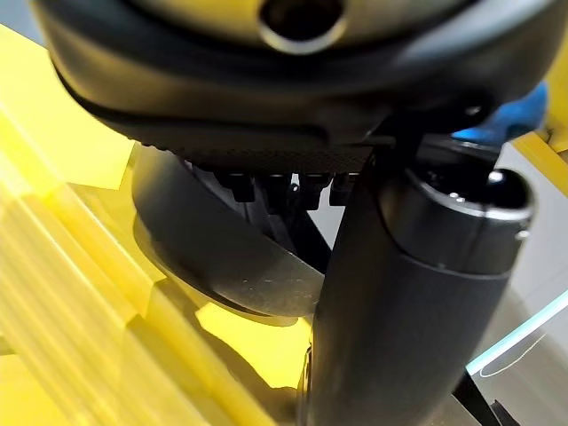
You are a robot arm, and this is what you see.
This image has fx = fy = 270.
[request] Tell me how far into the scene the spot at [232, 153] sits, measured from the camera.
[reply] 0.08 m.
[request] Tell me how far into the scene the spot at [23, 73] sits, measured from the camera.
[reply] 0.14 m.
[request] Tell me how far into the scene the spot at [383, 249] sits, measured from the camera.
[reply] 0.06 m.
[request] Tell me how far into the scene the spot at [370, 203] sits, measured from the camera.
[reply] 0.06 m.
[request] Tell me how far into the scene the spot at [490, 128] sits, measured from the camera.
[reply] 0.05 m.
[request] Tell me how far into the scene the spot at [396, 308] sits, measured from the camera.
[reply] 0.06 m.
